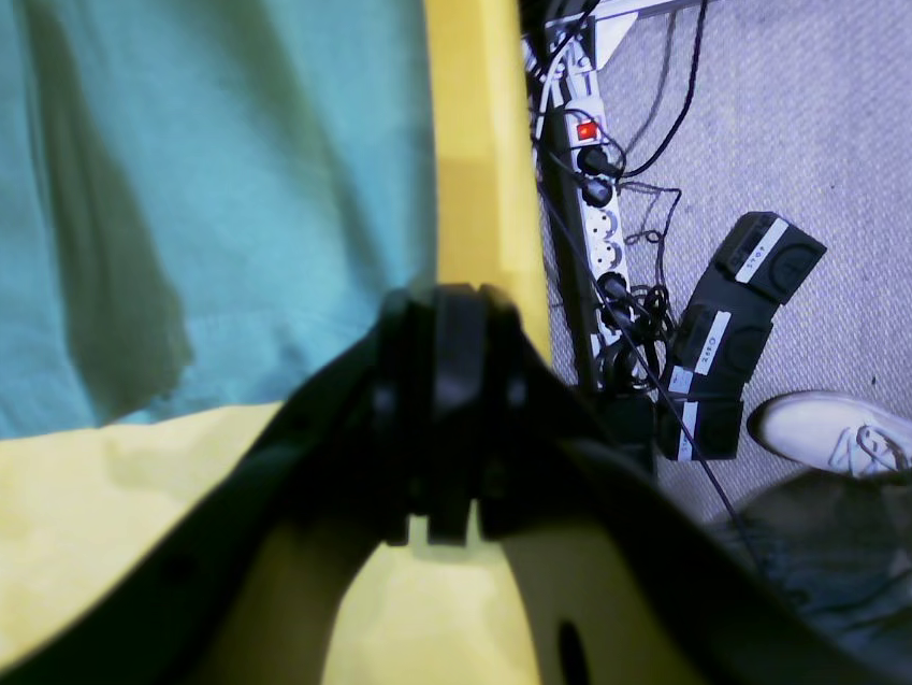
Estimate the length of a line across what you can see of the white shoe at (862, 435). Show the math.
Real span: about 11.2 cm
Endpoints: (850, 475), (872, 404)
Span in the image = sqrt((872 - 850)^2 + (475 - 404)^2) = 74 px
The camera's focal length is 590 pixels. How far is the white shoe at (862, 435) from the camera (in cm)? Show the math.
Distance from the camera = focal length * real span / span in the image = 590 * 11.2 / 74 = 89.3 cm
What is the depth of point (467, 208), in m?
0.145
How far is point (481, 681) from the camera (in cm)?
16.8
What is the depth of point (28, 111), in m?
0.143
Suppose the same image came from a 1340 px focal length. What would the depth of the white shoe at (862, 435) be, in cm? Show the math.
Distance from the camera = focal length * real span / span in the image = 1340 * 11.2 / 74 = 202.8 cm
